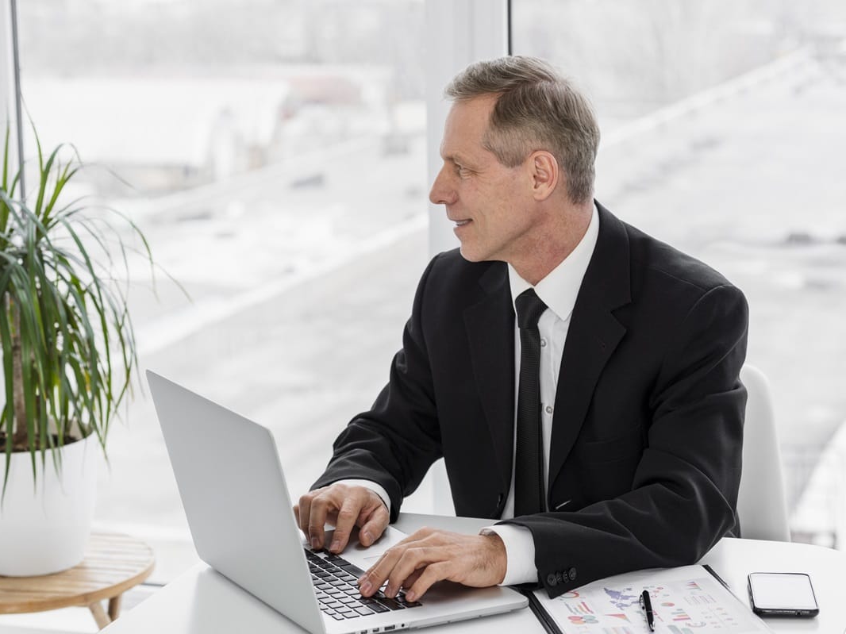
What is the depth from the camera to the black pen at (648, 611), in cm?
242.4
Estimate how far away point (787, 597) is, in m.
2.469
